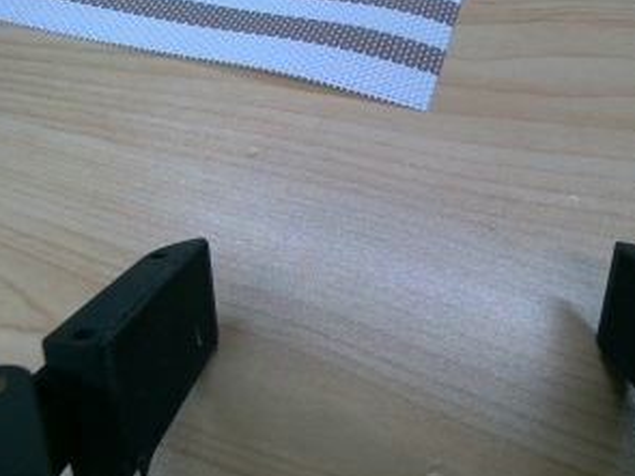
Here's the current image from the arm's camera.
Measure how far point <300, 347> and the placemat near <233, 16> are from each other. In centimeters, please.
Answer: ~11.1cm.
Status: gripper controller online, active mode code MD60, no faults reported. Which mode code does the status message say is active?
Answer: MD60
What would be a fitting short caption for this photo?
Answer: Open gripper above a wooden surface
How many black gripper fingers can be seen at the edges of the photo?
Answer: Two
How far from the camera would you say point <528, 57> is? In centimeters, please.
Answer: ~13.6cm.
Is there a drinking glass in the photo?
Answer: No
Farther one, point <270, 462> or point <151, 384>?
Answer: Point <270, 462>.
